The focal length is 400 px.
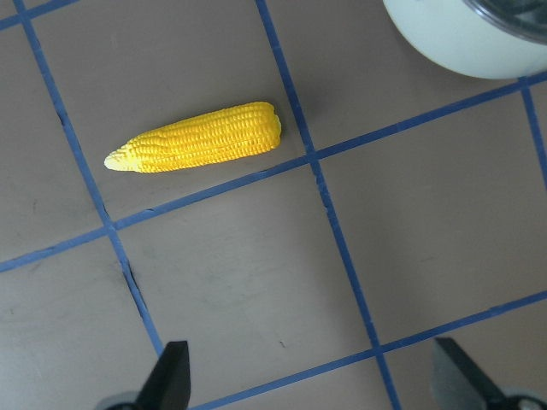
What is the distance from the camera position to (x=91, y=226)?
1.450 feet

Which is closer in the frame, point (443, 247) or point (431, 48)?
point (431, 48)

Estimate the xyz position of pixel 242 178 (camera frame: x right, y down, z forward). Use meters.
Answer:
(-0.038, -0.029, 0.435)

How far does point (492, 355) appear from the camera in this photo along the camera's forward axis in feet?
1.52

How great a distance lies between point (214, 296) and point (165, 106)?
0.718 feet

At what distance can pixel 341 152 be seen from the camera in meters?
0.43

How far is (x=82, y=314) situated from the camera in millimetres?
455

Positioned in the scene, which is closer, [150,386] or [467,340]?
[150,386]

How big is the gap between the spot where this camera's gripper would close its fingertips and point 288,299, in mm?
298

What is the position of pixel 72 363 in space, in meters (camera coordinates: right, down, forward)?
(-0.241, 0.187, 0.464)

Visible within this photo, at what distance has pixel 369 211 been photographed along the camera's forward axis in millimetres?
440

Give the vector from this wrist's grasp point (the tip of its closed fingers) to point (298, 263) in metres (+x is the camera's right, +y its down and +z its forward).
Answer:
(0.012, 0.009, 0.288)

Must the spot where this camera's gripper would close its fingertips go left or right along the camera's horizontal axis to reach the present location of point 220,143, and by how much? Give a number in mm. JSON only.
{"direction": "left", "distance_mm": 68}

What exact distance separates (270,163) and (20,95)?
278 millimetres

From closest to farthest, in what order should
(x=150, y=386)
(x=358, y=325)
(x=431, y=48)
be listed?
(x=150, y=386) < (x=431, y=48) < (x=358, y=325)

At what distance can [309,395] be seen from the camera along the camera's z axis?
1.543 feet

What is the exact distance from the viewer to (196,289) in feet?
1.48

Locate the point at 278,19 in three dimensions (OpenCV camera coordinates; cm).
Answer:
(0.1, -19.4, 41.3)

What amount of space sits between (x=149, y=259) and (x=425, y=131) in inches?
13.27

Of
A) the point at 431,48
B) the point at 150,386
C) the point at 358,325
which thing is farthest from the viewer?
the point at 358,325

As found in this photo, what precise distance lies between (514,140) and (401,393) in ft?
1.04

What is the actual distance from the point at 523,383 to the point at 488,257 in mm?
165

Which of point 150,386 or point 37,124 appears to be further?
point 37,124

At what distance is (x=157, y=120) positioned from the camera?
0.43 meters

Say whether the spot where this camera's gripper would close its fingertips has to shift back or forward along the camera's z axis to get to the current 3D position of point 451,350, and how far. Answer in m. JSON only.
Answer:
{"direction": "back", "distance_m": 0.028}

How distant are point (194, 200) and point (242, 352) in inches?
7.34

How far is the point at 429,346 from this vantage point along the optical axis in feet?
1.52
